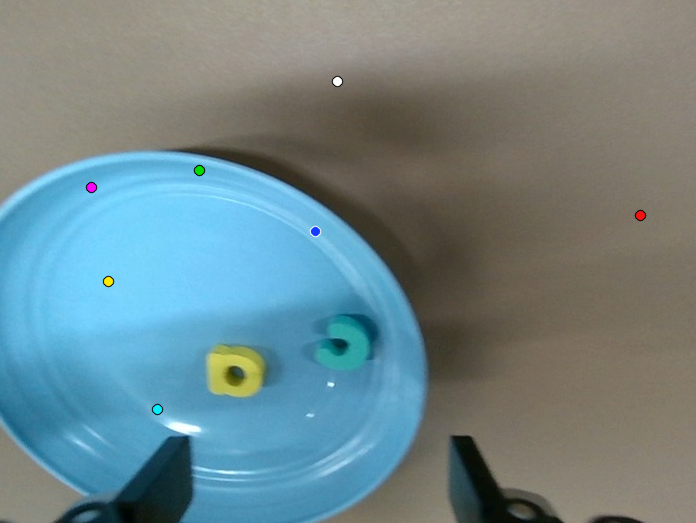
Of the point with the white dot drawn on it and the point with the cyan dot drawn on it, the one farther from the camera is the point with the cyan dot drawn on it.
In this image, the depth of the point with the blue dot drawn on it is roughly eighteen centimetres.
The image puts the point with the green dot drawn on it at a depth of seventeen centimetres.
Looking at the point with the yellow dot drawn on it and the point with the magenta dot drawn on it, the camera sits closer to the point with the magenta dot drawn on it.
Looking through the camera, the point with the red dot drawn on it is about eighteen centimetres away.
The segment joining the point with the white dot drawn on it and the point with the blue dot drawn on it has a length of six centimetres.
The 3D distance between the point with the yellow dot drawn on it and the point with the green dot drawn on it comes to eight centimetres.
